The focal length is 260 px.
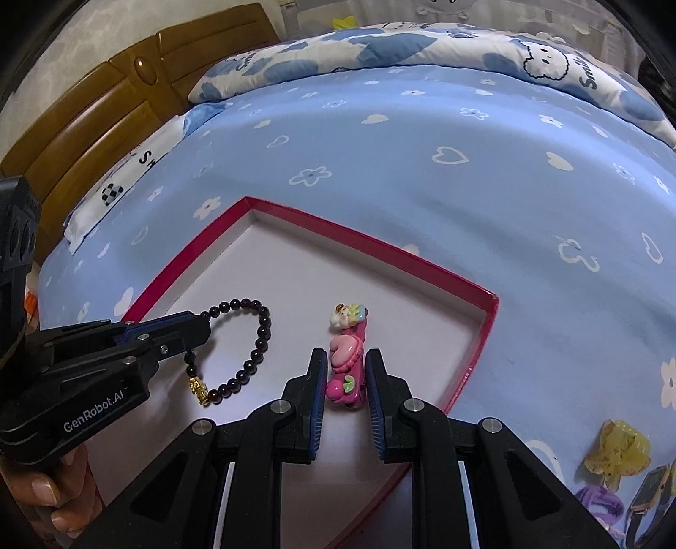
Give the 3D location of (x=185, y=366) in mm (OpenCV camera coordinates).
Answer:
(-110, 54, 153)

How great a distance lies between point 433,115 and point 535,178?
181 millimetres

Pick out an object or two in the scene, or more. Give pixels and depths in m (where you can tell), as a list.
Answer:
- blue flowered bedsheet [423,178]: 0.207 m
- single gold bead [199,391]: 0.134 m
- watch [651,498]

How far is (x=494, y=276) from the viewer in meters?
0.142

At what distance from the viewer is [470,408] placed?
107 millimetres

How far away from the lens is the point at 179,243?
0.248m

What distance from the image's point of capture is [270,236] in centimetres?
20.8

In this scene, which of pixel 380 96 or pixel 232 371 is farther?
pixel 380 96

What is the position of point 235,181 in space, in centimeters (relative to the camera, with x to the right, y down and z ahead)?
(-13.8, -14.0, 29.5)

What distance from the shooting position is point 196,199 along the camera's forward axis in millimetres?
302

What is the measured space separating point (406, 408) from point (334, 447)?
58 mm

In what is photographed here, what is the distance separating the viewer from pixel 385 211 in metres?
0.194

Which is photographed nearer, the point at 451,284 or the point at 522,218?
the point at 451,284

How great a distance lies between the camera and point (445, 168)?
20.9cm

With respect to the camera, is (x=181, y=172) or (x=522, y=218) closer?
(x=522, y=218)

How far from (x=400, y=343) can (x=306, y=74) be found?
35.35 inches

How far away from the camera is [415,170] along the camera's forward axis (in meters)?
0.216

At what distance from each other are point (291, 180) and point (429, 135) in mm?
166
